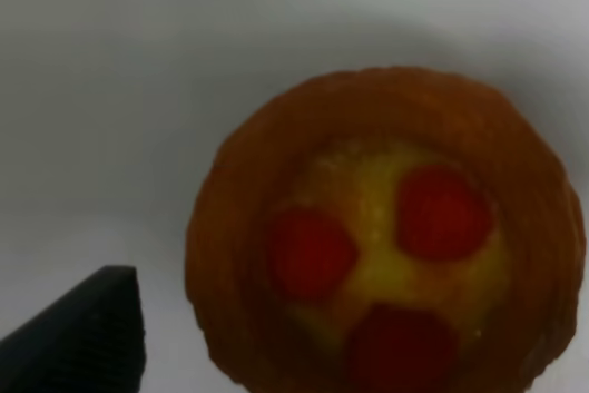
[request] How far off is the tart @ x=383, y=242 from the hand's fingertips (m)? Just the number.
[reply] 0.015
